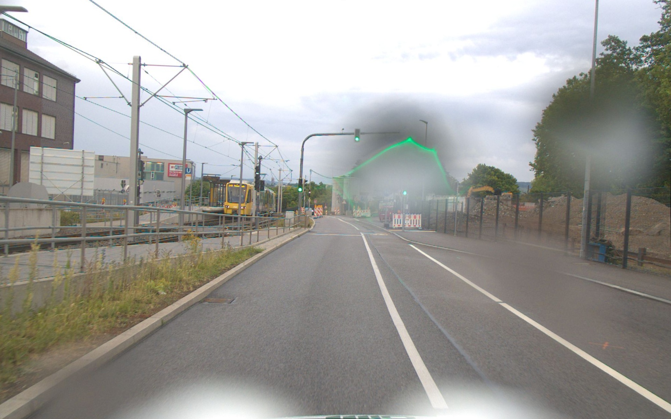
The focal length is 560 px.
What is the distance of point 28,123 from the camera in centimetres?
6319

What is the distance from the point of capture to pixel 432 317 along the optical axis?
7.86 meters

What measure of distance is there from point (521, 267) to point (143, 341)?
1092 centimetres

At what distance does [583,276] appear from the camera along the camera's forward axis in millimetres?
12930

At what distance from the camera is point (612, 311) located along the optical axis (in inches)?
339

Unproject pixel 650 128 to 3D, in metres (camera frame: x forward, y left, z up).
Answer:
(55.18, -30.25, 7.21)

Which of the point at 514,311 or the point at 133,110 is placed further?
the point at 133,110

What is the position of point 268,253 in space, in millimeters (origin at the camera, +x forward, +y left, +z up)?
(17517, 2253, -1396)

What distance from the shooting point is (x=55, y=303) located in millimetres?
5751

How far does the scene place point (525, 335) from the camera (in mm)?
6848

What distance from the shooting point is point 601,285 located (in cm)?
1158

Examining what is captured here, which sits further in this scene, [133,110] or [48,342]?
[133,110]

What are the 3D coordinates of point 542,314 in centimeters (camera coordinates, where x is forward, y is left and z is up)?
(813, -290, -149)

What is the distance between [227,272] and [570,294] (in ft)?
22.2

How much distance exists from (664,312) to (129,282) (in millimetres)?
8222

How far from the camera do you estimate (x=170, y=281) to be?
950 cm

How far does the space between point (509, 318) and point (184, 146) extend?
45.2 ft

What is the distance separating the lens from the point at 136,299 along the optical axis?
25.4 ft

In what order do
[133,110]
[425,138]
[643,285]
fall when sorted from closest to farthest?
[643,285], [133,110], [425,138]

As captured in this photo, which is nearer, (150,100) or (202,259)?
(202,259)

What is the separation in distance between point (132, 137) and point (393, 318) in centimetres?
1930

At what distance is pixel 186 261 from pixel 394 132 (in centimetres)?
3216

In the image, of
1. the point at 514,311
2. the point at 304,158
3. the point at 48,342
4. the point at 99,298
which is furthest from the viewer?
the point at 304,158
